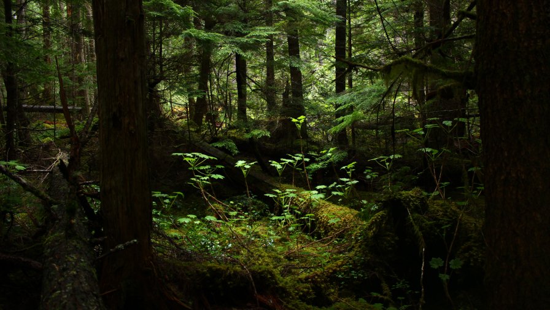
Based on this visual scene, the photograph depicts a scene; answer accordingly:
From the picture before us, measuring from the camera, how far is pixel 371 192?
316 inches

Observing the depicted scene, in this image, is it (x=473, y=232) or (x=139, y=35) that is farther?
(x=473, y=232)

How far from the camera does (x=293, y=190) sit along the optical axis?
6684mm

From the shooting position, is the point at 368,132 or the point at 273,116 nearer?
the point at 273,116

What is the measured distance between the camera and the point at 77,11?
26.5 ft

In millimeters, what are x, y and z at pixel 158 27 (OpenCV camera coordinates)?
(-3390, -3693, 9688)

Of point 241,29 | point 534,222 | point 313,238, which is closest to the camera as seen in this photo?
point 534,222

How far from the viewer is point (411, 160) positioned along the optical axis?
8.30 m

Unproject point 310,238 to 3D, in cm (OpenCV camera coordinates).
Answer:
(65, 153, 614)

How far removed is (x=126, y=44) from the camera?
3020 mm

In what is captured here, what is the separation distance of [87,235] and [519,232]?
3.80m

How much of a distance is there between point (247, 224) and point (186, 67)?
198 inches

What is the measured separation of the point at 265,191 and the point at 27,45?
549 cm

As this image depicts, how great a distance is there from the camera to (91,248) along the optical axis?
9.81 feet

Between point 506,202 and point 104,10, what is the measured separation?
153 inches

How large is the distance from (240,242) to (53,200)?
259 centimetres

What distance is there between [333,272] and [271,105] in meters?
6.66

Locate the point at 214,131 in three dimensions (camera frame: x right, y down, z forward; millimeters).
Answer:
(-1746, -665, 9648)

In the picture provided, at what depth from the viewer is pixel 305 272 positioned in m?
4.61

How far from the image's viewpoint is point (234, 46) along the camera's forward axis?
7.71 meters

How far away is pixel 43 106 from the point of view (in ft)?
39.8

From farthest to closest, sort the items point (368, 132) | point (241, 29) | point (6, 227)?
1. point (368, 132)
2. point (241, 29)
3. point (6, 227)

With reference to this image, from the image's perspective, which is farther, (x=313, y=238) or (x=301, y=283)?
(x=313, y=238)
